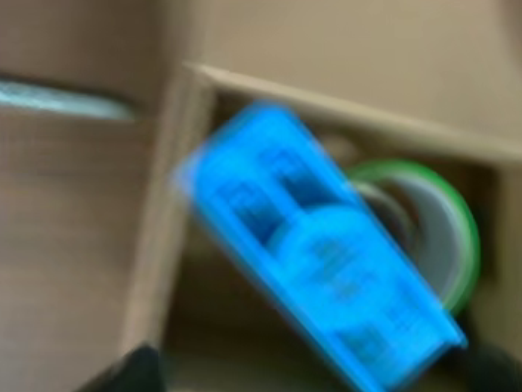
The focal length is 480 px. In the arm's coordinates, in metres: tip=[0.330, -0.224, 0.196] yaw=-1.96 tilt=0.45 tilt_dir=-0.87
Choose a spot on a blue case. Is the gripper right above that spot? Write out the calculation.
Blue case: pixel (283, 210)
Going straight down, the gripper lands at: (265, 263)
Error right in the image ≈ 0.007 m
Error up in the image ≈ 0.021 m
Image right, in the arm's axes = (cos(yaw), sin(yaw)) = (cos(-1.96), sin(-1.96)) = (-0.379, -0.925)
Image up, in the arm's axes = (-sin(yaw), cos(yaw)) = (0.925, -0.379)
Move = error right * image right + error up * image up = 0.007 * (-0.379, -0.925) + 0.021 * (0.925, -0.379) = (0.017, -0.014) m
Goal = tip + move = (0.330, -0.224) + (0.017, -0.014) = (0.347, -0.238) m
Distance to move = sqrt(0.017^2 + (-0.014)^2) = 0.022 m
Lined up (within 0.02 m)? 0.022 >= 0.02, so no
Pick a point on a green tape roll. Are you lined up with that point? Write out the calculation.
Green tape roll: pixel (447, 255)
Going straight down, the gripper lands at: (265, 263)
Error right in the image ≈ 0.100 m
Error up in the image ≈ -0.007 m
Image right, in the arm's axes = (cos(yaw), sin(yaw)) = (cos(-1.96), sin(-1.96)) = (-0.379, -0.925)
Image up, in the arm's axes = (-sin(yaw), cos(yaw)) = (0.925, -0.379)
Move = error right * image right + error up * image up = 0.100 * (-0.379, -0.925) + (-0.007) * (0.925, -0.379) = (-0.044, -0.090) m
Goal = tip + move = (0.330, -0.224) + (-0.044, -0.090) = (0.286, -0.314) m
Distance to move = sqrt((-0.044)^2 + (-0.090)^2) = 0.100 m
Lined up (within 0.02 m)? 0.100 >= 0.02, so no
